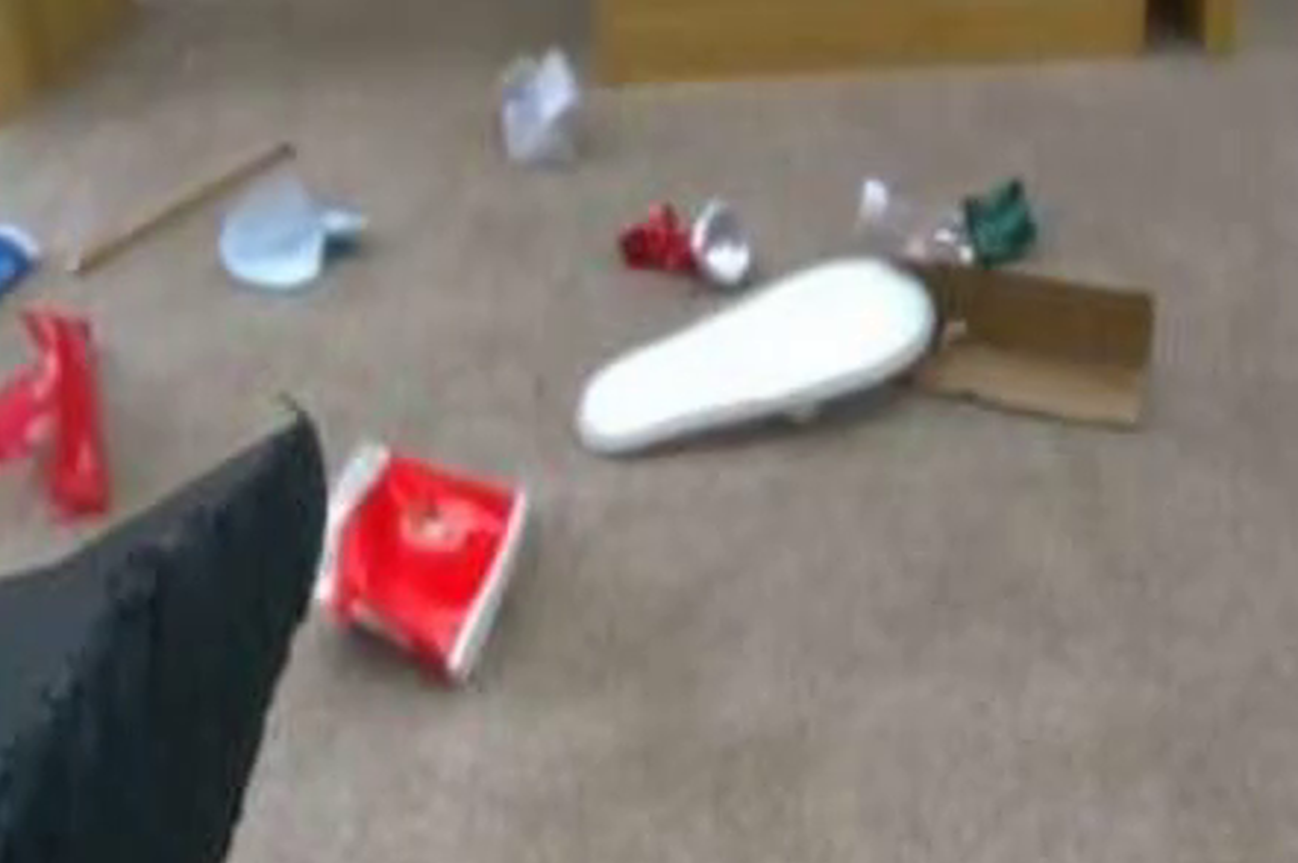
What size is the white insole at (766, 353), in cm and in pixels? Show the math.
Real span: about 25.5 cm
Endpoints: (580, 420), (929, 296)
Span in the image = sqrt((929 - 580)^2 + (420 - 296)^2) = 370 px
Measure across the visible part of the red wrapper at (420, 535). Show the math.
Real span: about 11.0 cm
Endpoints: (386, 639), (443, 469)
Span in the image = sqrt((443 - 386)^2 + (639 - 469)^2) = 179 px
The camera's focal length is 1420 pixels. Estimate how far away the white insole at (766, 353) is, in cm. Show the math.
Distance from the camera = focal length * real span / span in the image = 1420 * 25.5 / 370 = 97.9 cm
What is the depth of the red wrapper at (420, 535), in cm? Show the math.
Distance from the camera = focal length * real span / span in the image = 1420 * 11.0 / 179 = 87.3 cm
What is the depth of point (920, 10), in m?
1.47
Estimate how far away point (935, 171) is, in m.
1.30
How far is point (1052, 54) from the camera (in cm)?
148.6
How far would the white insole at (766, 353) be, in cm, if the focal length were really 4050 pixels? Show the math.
Distance from the camera = focal length * real span / span in the image = 4050 * 25.5 / 370 = 279.1 cm
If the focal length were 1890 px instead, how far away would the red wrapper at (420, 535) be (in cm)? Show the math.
Distance from the camera = focal length * real span / span in the image = 1890 * 11.0 / 179 = 116.1 cm
